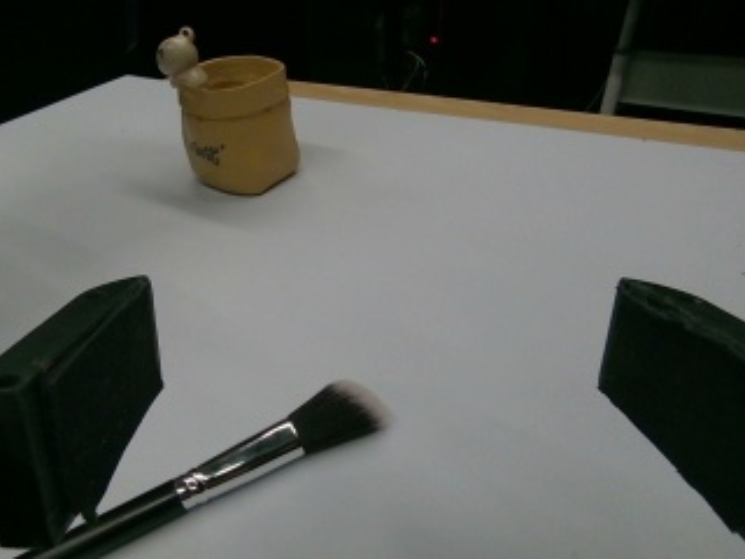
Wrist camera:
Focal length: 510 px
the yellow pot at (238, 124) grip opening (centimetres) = 7.7
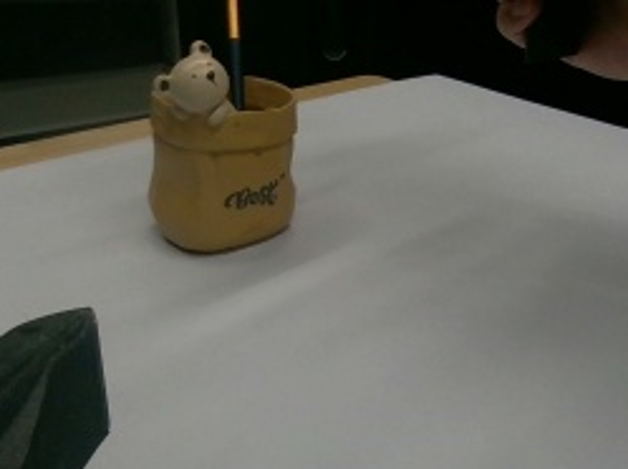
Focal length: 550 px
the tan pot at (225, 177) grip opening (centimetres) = 7.3
